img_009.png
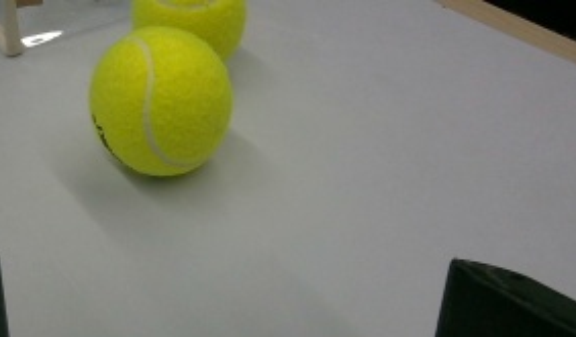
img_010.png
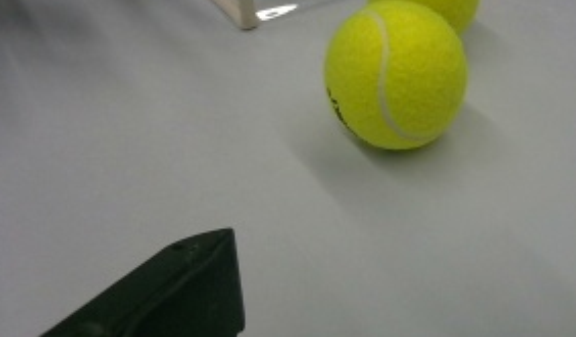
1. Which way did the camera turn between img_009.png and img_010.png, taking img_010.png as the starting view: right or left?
Right
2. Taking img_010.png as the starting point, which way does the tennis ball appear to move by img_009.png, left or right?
Left
